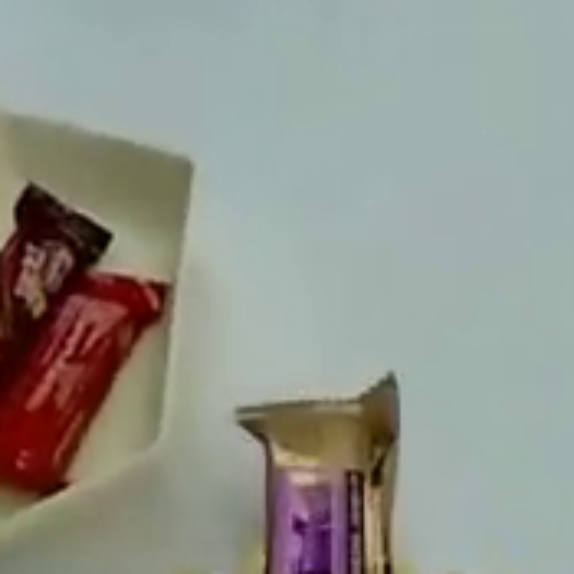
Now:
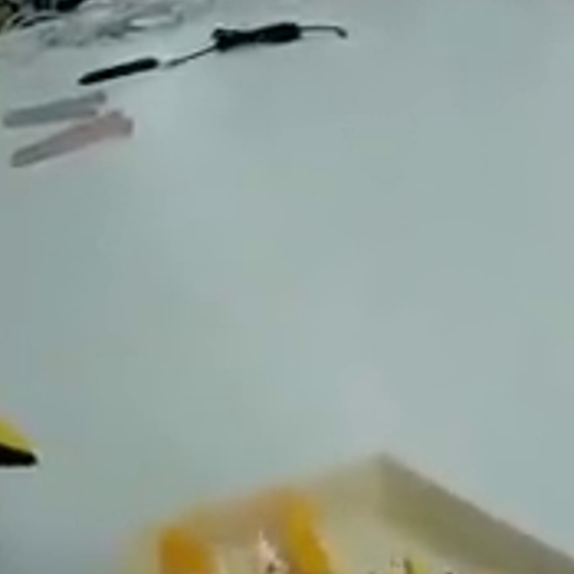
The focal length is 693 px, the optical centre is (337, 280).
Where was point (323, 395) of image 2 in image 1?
out of view
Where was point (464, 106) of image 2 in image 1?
out of view
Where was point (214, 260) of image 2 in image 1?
out of view
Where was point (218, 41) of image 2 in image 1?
out of view
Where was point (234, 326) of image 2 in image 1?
out of view
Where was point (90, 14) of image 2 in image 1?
out of view
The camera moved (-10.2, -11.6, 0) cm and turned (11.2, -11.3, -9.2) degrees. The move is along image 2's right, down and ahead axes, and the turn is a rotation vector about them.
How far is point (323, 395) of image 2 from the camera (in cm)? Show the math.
In image 1: out of view, so can't triangulate
Estimated depth ~ 39.7 cm
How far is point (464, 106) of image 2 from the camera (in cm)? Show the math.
In image 1: out of view, so can't triangulate
Estimated depth ~ 75.9 cm
